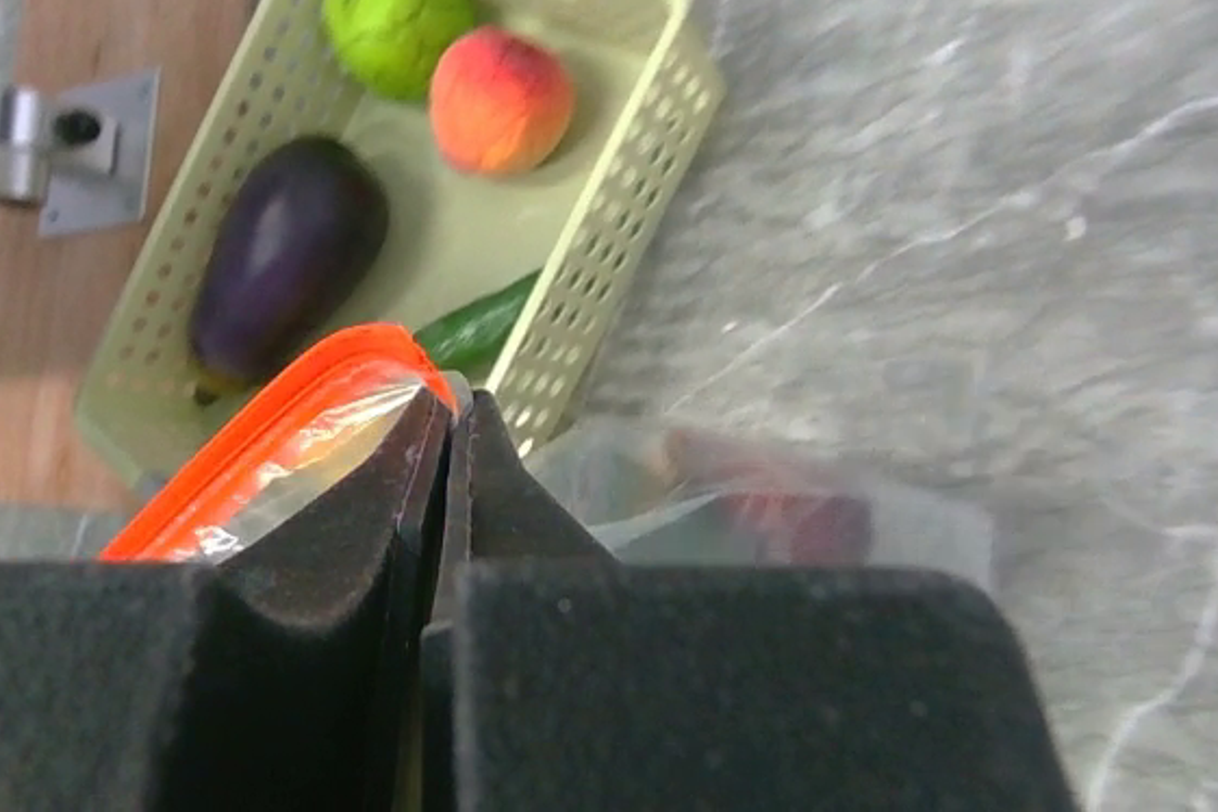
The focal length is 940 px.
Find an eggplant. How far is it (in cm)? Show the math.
Location: (287, 252)
Opposite edges: (191, 354), (362, 164)
Size in the image = √((362 − 191)² + (354 − 164)²) = 256 px
Real size ≈ 12.5 cm
Depth = focal length × real size ÷ size in the image = 940 × 12.5 ÷ 256 = 45.9 cm
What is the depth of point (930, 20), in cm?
37.4
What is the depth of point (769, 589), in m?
0.033
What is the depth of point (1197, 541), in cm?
30.1
